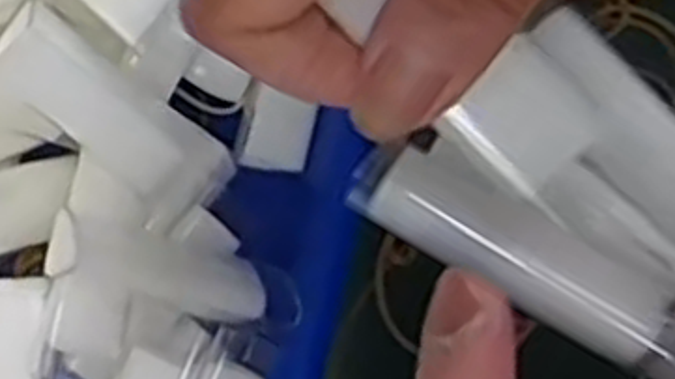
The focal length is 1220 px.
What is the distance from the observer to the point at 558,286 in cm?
22.9

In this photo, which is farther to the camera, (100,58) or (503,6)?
(100,58)

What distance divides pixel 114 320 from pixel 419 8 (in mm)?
142

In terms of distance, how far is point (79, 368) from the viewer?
12.27 inches

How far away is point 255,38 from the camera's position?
0.206 meters

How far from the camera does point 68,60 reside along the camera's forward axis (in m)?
0.294

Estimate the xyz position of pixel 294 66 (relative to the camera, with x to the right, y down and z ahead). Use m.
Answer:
(-0.007, -0.021, 0.210)

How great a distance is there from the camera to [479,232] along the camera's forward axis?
9.06 inches

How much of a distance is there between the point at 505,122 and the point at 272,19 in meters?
0.046

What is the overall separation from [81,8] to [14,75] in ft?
0.092

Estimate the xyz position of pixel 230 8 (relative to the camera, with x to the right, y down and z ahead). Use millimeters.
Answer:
(-18, -30, 202)

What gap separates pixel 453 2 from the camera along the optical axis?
0.197 metres

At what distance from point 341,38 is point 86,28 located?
114mm

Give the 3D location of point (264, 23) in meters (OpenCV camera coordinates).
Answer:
(-0.012, -0.028, 0.203)

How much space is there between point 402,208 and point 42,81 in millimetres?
109

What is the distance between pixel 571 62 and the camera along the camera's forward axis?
0.225 metres

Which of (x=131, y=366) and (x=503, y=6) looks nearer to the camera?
(x=503, y=6)

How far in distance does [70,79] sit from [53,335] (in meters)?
0.065

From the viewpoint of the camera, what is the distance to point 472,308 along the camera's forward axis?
19.2 cm

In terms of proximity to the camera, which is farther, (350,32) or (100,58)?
(100,58)

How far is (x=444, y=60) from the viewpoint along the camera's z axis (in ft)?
0.661
